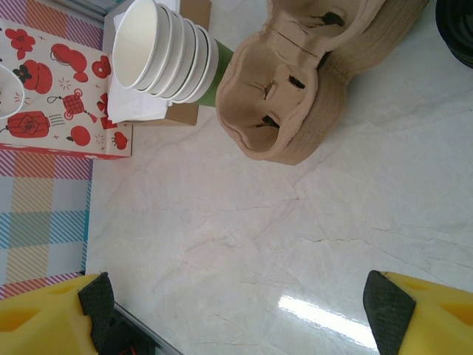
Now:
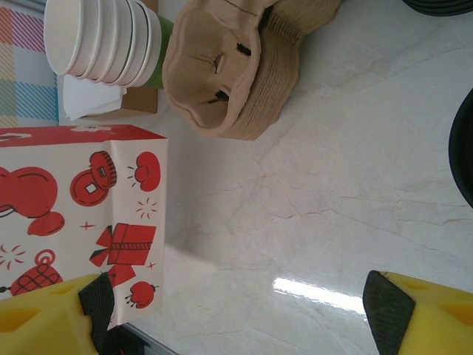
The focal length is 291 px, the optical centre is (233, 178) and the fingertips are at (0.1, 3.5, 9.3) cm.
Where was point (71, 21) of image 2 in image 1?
[144, 42]
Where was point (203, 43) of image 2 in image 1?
[258, 71]
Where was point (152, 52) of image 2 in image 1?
[208, 74]
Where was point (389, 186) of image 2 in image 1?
[422, 223]
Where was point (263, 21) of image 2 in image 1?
[322, 62]
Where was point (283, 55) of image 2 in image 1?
[334, 92]
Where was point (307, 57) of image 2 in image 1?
[352, 94]
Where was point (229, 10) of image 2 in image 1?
[290, 49]
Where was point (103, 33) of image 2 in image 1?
[170, 55]
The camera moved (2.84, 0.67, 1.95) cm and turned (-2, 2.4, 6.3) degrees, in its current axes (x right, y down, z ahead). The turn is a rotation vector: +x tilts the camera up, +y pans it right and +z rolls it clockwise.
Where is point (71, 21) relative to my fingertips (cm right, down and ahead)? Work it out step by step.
Same point in image 1: (144, 42)
Lens distortion: small
Corrected for the turn = (144, 42) rotated by (2, -2.4, -6.3) degrees = (113, 39)
Shift in x = 113 - 71 = 42 px
Pixels from centre = 113 - 233 = -120 px
Depth = (focal length * move right - pixels from centre * move ahead) / shift = (291 * 2.84 - (-120) * 1.95) / 42 = (826.44 - (-234)) / 42 = 1060.44 / 42 = 25.2 cm
Right of the camera ~ -14.2 cm
Down from the camera ~ -13.8 cm
From the fingertips = (right, down, depth) - fingertips = (-14.2, -13.8, 25.2) - (0.1, 3.5, 9.3) = (-14.3, -17.3, 15.9) cm
Would closing now pinch that exact spot? no
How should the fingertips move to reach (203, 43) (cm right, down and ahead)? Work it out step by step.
Same point in image 1: (258, 71)
Lens distortion: small
Corrected for the turn = (258, 71) rotated by (2, -2.4, -6.3) degrees = (233, 58)
Shift in x = 233 - 203 = 30 px
Pixels from centre = 233 - 233 = 0 px
Depth = (focal length * move right - pixels from centre * move ahead) / shift = (291 * 2.84 - 0 * 1.95) / 30 = (826.44 - 0) / 30 = 826.44 / 30 = 27.5 cm
Right of the camera = (x - centre x) * depth / focal length = (203 - 233) * 27.5 / 291 = -2.8 cm
Down from the camera = (y - centre y) * depth / focal length = (43 - 178) * 27.5 / 291 = -12.8 cm
From the fingertips = (right, down, depth) - fingertips = (-2.8, -12.8, 27.5) - (0.1, 3.5, 9.3) = (-2.9, -16.3, 18.2) cm
Would closing now pinch that exact spot? no
